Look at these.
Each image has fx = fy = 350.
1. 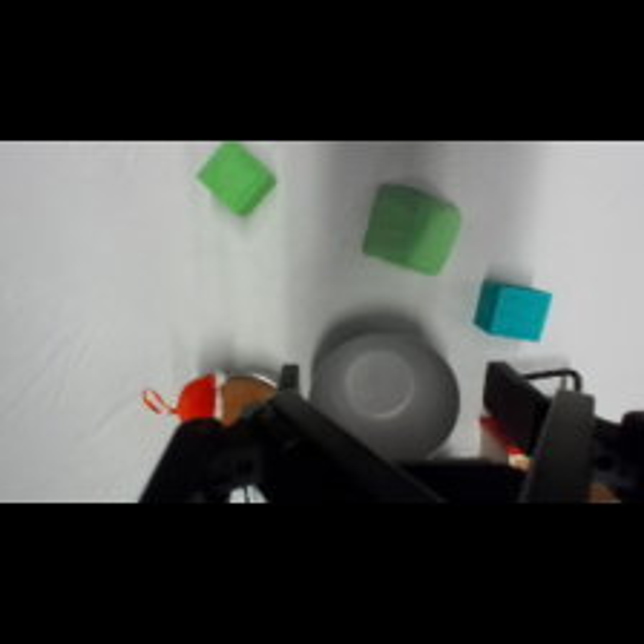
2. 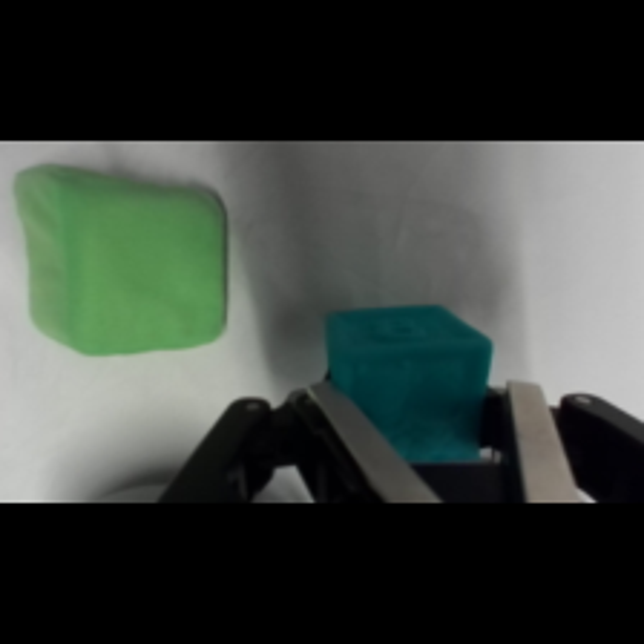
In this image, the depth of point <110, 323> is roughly 0.15 m.
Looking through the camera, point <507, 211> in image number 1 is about 0.40 m away.
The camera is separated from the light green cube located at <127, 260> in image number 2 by 0.14 m.
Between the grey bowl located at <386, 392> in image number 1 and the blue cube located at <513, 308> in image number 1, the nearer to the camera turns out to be the blue cube.
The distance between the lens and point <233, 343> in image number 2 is 0.19 m.
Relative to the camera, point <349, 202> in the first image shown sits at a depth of 0.41 m.
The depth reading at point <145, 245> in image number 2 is 0.14 m.
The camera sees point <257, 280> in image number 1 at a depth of 0.43 m.
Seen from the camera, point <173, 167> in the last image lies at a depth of 0.17 m.
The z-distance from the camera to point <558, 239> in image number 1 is 0.41 m.
